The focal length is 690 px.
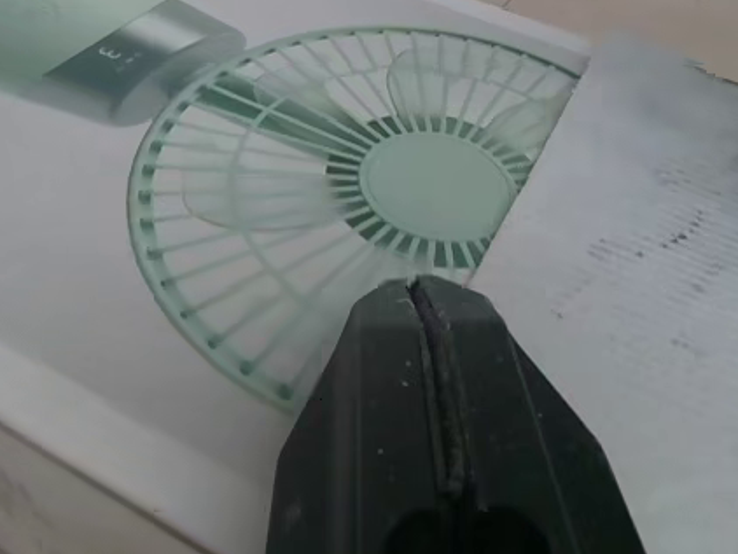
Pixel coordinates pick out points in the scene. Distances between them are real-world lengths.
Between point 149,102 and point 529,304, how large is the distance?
85 mm

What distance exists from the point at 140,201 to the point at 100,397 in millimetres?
39

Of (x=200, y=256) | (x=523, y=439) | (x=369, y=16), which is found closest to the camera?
(x=523, y=439)

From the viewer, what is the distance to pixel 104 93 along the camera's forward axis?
138mm

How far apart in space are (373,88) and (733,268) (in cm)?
8.1

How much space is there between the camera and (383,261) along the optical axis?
0.388ft

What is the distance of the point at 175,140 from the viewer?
0.433 ft

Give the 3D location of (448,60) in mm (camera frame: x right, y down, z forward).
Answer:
(19, -52, 161)

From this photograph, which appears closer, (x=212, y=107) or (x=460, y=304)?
(x=460, y=304)

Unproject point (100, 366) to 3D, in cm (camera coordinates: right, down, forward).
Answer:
(-3.8, 1.3, 9.9)

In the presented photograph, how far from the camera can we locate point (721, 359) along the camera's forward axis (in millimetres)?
109

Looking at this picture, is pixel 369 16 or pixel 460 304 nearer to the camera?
pixel 460 304

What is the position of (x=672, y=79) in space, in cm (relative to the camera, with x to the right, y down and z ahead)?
(7.3, -4.8, 16.3)

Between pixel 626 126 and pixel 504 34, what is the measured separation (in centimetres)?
4.3

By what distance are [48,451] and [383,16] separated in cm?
12.7

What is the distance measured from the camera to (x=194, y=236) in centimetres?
11.7

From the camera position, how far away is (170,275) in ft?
0.363

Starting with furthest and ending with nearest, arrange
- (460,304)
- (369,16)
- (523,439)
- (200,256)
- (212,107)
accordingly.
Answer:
(369,16) > (212,107) > (200,256) > (460,304) > (523,439)

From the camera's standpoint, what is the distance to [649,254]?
0.405ft

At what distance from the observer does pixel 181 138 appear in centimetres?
13.2

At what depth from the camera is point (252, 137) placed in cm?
13.5

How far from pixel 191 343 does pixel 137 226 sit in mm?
26

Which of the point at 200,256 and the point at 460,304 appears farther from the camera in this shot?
the point at 200,256
